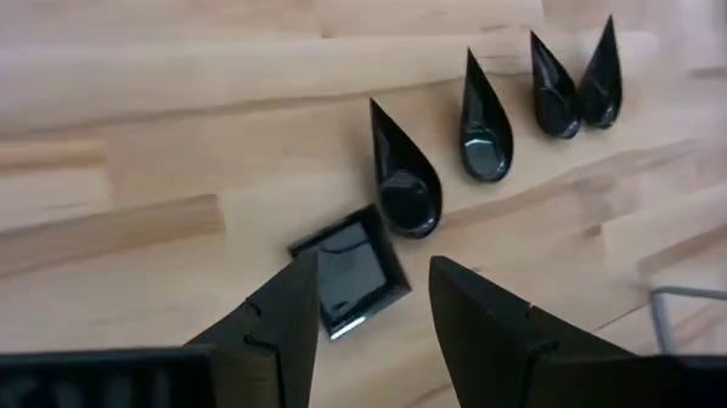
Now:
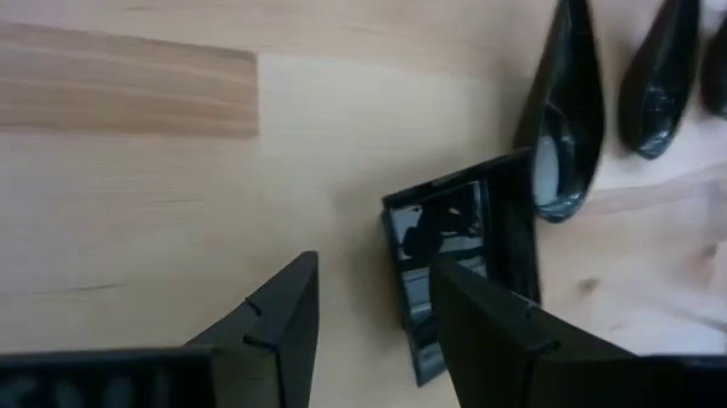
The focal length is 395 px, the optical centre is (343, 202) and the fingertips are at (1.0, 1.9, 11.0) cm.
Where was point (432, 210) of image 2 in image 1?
[330, 243]
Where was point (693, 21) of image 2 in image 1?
[489, 89]
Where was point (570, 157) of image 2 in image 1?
[426, 194]
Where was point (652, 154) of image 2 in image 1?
[495, 179]
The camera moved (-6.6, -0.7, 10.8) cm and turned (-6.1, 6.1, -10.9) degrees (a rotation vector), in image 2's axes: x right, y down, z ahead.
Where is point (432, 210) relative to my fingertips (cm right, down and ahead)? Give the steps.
In image 1: (330, 243)
Lens distortion: small
Corrected for the turn = (330, 243) rotated by (6.1, -6.1, 10.9) degrees = (284, 194)
Parallax in x = 284 - 432 = -148 px
Pixels from centre = 284 - 343 = -59 px
Depth = (focal length · move right - pixels from centre · move ahead) / parallax = (395 · (-6.6) - (-59) · 10.8) / (-148) = (-2607 - (-637.2)) / (-148) = -1969.8 / (-148) = 13.3 cm
Right of the camera = (x - centre x) · depth / focal length = (432 - 343) · 13.3 / 395 = 3.0 cm
Down from the camera = (y - centre y) · depth / focal length = (210 - 202) · 13.3 / 395 = 0.3 cm
From the fingertips = (right, down, depth) - fingertips = (3.0, 0.3, 13.3) - (1.0, 1.9, 11.0) = (2.0, -1.6, 2.3) cm
Between the fingers? no
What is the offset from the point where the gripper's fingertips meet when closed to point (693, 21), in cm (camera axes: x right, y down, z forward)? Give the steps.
In image 1: (489, 89)
Lens distortion: small
Corrected for the turn = (489, 89) rotated by (6.1, -6.1, 10.9) degrees = (469, 73)
Parallax in x = 469 - 693 = -224 px
Pixels from centre = 469 - 343 = 126 px
Depth = (focal length · move right - pixels from centre · move ahead) / parallax = (395 · (-6.6) - 126 · 10.8) / (-224) = (-2607 - 1360.8) / (-224) = -3967.8 / (-224) = 17.7 cm
Right of the camera ≈ 15.9 cm
Down from the camera ≈ -8.2 cm
From the fingertips = (right, down, depth) - fingertips = (15.9, -8.2, 17.7) - (1.0, 1.9, 11.0) = (14.9, -10.1, 6.7) cm
Between the fingers? no
